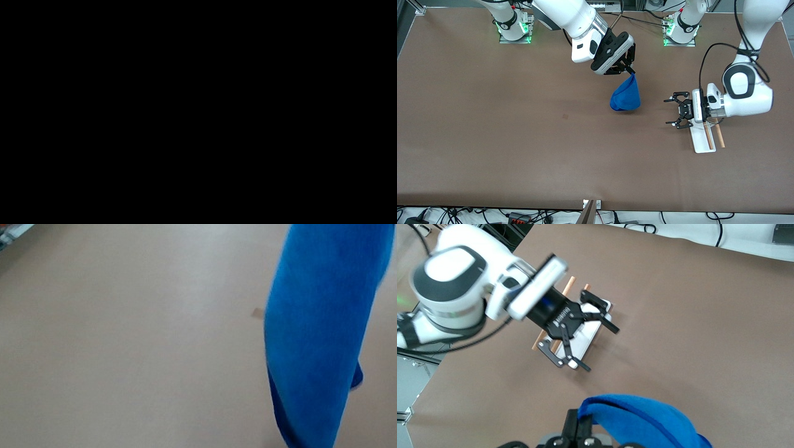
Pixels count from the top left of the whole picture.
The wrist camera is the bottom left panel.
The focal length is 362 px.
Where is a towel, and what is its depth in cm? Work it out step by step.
Pixel: (334, 295)
Edges: (273, 278), (373, 301)
Apparent size = √((373 - 273)² + (301 - 278)²) = 103 px
Physical size ≈ 6.5 cm
Depth = focal length · physical size / apparent size = 362 · 6.5 / 103 = 22.8 cm
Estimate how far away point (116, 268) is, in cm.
66.1
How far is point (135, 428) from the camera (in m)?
0.425
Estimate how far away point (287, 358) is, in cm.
24.5
